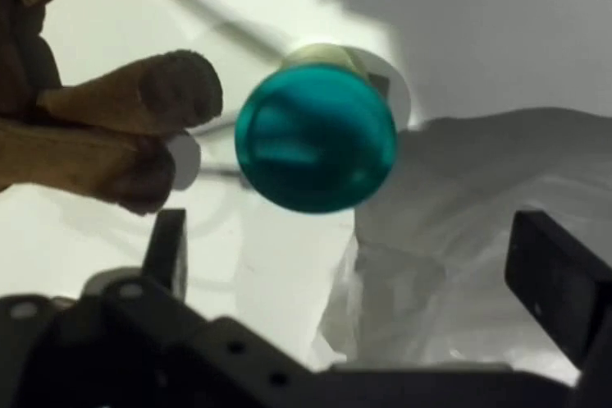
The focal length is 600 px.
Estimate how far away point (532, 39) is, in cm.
21.9
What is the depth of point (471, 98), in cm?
23.3
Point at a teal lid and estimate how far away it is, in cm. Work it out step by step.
Location: (316, 135)
Endpoints: (235, 138), (396, 138)
Apparent size = 396 − 235 = 161 px
Real size ≈ 5.1 cm
Distance = focal length × real size ÷ apparent size = 600 × 5.1 ÷ 161 = 19.0 cm
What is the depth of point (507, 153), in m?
0.239
